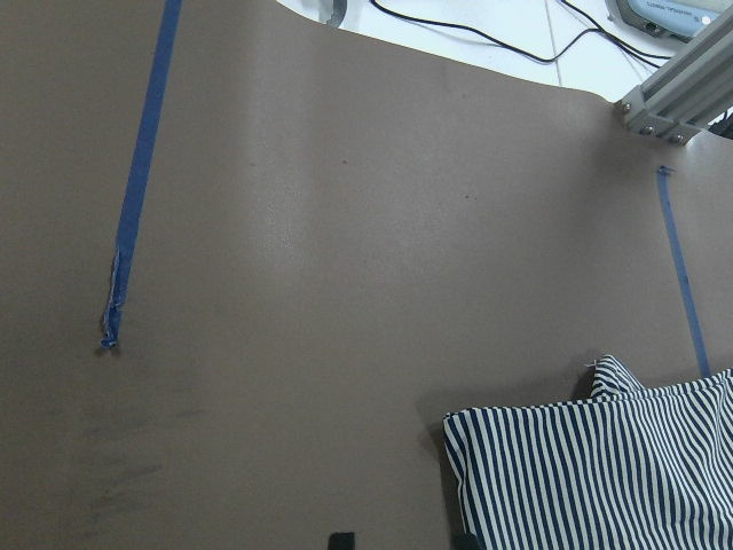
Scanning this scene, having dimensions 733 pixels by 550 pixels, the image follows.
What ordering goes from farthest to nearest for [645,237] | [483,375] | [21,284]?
[645,237] → [483,375] → [21,284]

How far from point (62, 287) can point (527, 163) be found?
322 mm

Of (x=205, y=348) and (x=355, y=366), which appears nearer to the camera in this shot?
(x=205, y=348)

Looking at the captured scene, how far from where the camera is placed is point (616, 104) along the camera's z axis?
0.462 meters

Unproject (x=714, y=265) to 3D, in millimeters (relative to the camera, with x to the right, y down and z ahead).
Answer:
(283, -11, 433)

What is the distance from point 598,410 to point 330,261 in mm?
186

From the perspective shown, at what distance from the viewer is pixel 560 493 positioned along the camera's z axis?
0.309 metres

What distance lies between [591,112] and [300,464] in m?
0.371

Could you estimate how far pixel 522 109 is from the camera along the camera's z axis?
0.427 metres

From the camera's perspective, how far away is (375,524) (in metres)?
0.275

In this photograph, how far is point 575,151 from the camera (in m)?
0.429

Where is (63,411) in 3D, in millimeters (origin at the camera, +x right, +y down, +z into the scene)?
(-142, 62, 248)

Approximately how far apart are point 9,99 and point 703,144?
1.789 ft

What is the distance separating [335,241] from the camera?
0.328m

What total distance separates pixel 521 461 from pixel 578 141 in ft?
0.872

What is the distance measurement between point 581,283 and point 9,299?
1.144ft

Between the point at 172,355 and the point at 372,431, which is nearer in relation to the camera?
the point at 172,355

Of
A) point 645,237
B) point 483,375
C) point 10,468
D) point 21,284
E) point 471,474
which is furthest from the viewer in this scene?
point 645,237

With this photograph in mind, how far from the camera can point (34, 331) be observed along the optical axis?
256mm

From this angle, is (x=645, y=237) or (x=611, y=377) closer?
(x=611, y=377)

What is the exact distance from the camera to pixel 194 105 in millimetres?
331

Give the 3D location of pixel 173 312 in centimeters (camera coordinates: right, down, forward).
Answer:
(-10.2, 1.8, 28.1)

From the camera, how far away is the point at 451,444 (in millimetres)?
302
